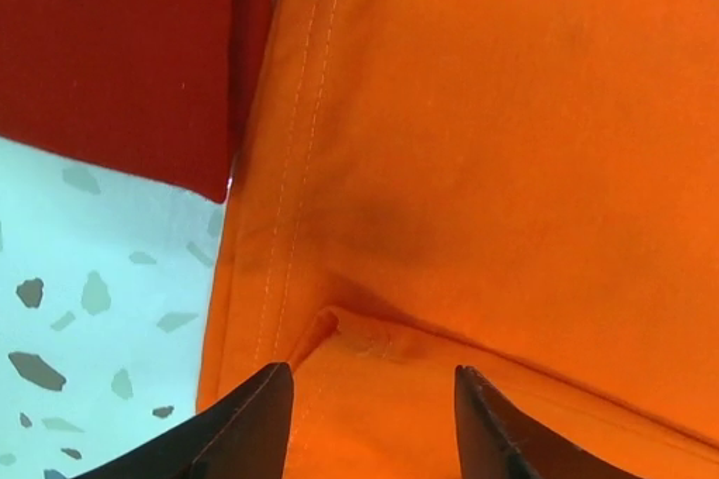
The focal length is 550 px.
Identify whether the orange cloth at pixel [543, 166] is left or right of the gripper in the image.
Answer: Right, as far as I can tell.
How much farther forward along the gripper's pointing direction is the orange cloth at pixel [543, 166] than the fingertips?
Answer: 0.062 meters more.
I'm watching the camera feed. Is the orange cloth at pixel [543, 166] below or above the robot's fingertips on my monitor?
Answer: The orange cloth at pixel [543, 166] appears above the robot's fingertips in the shot.
